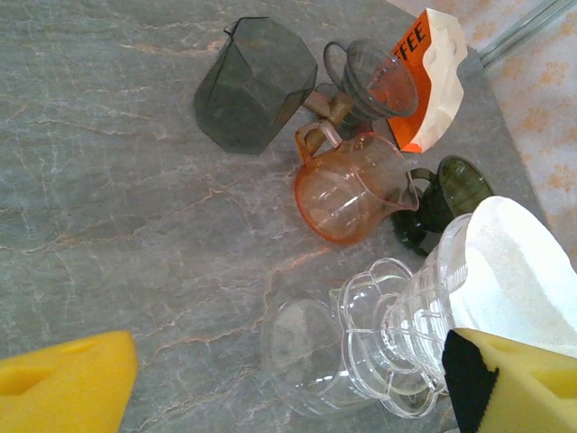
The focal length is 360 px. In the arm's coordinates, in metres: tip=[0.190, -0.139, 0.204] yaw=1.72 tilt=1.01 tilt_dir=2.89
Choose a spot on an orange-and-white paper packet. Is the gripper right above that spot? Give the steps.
Orange-and-white paper packet: at (428, 81)
Where the gripper would land: (143, 372)
Offset right in the image: about 0.269 m
Offset up in the image: about 0.334 m
Image right, in the arm's axes = (cos(yaw), sin(yaw)) = (cos(1.72), sin(1.72)) = (-0.149, 0.989)
Image up, in the arm's axes = (-sin(yaw), cos(yaw)) = (-0.989, -0.149)
Move = offset right * image right + offset up * image up = 0.269 * (-0.149, 0.989) + 0.334 * (-0.989, -0.149) = (-0.370, 0.216) m
Target = tip + move = (0.190, -0.139) + (-0.370, 0.216) = (-0.180, 0.077) m
Length of the move = sqrt((-0.370)^2 + 0.216^2) = 0.428 m
Lined up (within 0.02 m)? 0.428 >= 0.02, so no
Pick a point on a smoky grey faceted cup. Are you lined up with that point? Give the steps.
Smoky grey faceted cup: at (257, 86)
Where the gripper would land: (143, 372)
Offset right in the image: about 0.038 m
Offset up in the image: about 0.211 m
Image right, in the arm's axes = (cos(yaw), sin(yaw)) = (cos(1.72), sin(1.72)) = (-0.149, 0.989)
Image up, in the arm's axes = (-sin(yaw), cos(yaw)) = (-0.989, -0.149)
Move = offset right * image right + offset up * image up = 0.038 * (-0.149, 0.989) + 0.211 * (-0.989, -0.149) = (-0.214, 0.006) m
Target = tip + move = (0.190, -0.139) + (-0.214, 0.006) = (-0.024, -0.133) m
Length of the move = sqrt((-0.214)^2 + 0.006^2) = 0.214 m
Lined up (within 0.02 m)? 0.214 >= 0.02, so no
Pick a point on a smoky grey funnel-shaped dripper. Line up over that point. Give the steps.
Smoky grey funnel-shaped dripper: at (374, 81)
Where the gripper would land: (143, 372)
Offset right in the image: about 0.211 m
Offset up in the image: about 0.335 m
Image right, in the arm's axes = (cos(yaw), sin(yaw)) = (cos(1.72), sin(1.72)) = (-0.149, 0.989)
Image up, in the arm's axes = (-sin(yaw), cos(yaw)) = (-0.989, -0.149)
Move = offset right * image right + offset up * image up = 0.211 * (-0.149, 0.989) + 0.335 * (-0.989, -0.149) = (-0.363, 0.159) m
Target = tip + move = (0.190, -0.139) + (-0.363, 0.159) = (-0.173, 0.020) m
Length of the move = sqrt((-0.363)^2 + 0.159^2) = 0.396 m
Lined up before the move (within 0.02 m)? 0.396 >= 0.02, so no
